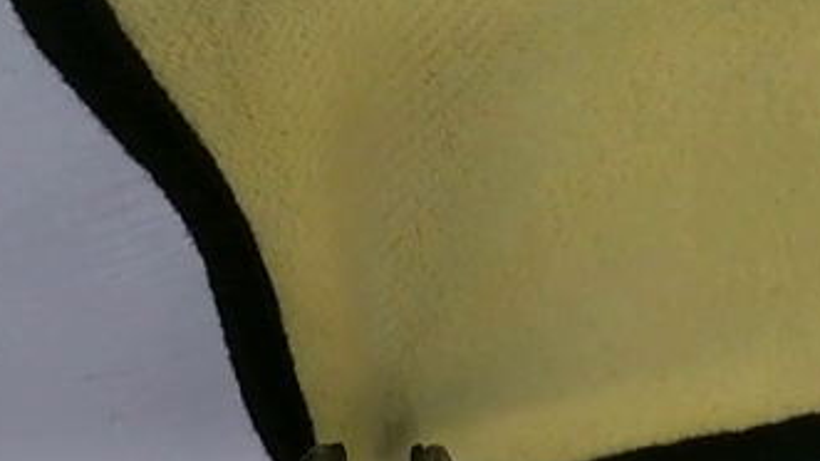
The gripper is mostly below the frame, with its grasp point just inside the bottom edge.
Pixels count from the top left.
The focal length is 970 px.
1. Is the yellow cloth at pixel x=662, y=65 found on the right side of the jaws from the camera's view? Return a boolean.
true
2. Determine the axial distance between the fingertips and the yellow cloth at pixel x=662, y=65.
32 mm
